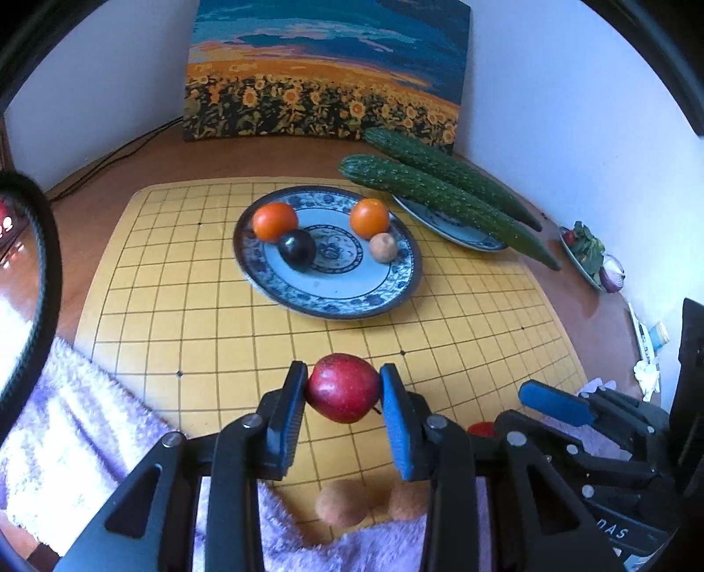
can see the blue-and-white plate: yes
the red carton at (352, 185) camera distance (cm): not found
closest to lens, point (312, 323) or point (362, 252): point (312, 323)
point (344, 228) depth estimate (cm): 23.1
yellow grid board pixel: (462, 326)
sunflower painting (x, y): (326, 71)
